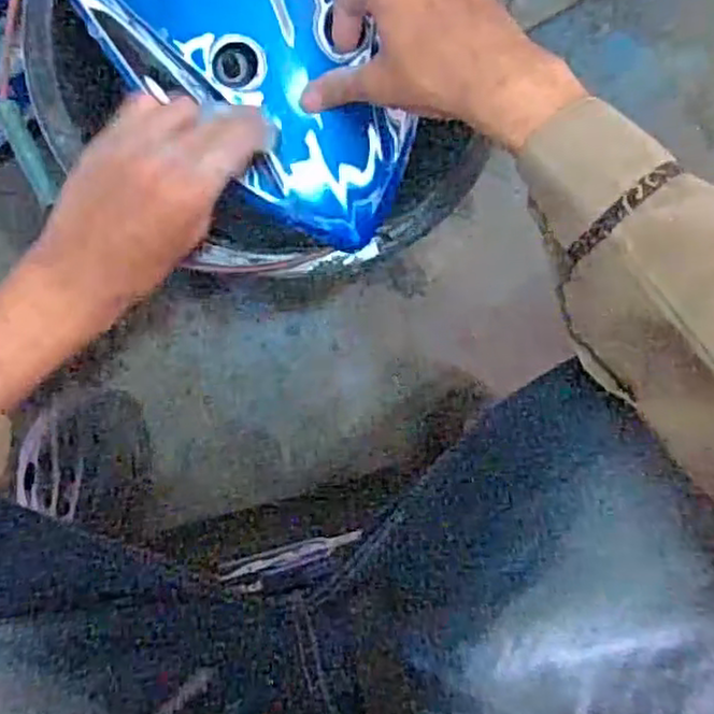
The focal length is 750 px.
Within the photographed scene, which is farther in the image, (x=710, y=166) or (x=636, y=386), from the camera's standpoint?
(x=710, y=166)

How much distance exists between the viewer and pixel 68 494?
68.2cm

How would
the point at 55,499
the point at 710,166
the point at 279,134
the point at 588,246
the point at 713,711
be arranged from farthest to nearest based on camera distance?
1. the point at 710,166
2. the point at 55,499
3. the point at 279,134
4. the point at 713,711
5. the point at 588,246

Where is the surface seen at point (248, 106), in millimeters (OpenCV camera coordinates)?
(-68, -158, 448)

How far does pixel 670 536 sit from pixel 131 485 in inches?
19.28

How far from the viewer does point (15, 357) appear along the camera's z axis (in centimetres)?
35.9

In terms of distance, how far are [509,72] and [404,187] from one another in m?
0.135

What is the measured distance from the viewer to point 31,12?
1.505ft

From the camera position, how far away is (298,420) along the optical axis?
0.772 metres

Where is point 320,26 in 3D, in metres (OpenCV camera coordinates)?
(-0.023, -0.209, 0.444)

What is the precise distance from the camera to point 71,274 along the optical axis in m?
0.382

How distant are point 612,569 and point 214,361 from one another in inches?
17.78

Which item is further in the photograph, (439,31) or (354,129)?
(354,129)

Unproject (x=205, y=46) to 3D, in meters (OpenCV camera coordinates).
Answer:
(-0.095, -0.196, 0.441)

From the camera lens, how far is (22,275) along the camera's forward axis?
37.8 centimetres

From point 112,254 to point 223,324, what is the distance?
370 millimetres

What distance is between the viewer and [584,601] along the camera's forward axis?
41.1 cm

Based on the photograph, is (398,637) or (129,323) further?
(129,323)

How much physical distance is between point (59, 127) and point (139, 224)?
0.141 m

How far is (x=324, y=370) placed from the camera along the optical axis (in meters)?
0.771

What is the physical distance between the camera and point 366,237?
47.7 cm

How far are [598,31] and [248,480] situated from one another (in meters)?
0.619

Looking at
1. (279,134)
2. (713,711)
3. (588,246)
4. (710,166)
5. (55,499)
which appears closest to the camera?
(588,246)
